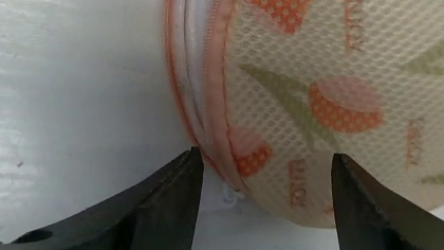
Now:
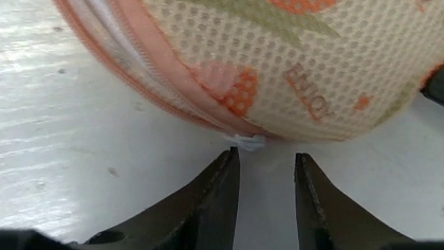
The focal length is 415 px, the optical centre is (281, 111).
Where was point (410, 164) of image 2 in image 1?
out of view
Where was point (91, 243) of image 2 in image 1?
on the gripper
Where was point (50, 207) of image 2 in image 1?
out of view
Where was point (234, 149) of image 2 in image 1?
moved
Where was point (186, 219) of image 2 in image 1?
on the gripper
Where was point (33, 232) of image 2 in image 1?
on the gripper
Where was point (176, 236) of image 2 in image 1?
on the gripper
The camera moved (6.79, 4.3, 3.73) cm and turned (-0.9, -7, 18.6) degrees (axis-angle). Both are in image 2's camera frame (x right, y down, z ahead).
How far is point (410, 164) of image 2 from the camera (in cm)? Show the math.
In image 1: out of view, so can't triangulate
Depth ≈ 19.0 cm
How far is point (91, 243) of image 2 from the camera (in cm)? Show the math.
In image 1: it moves with the camera, so can't triangulate
Depth ≈ 7.0 cm
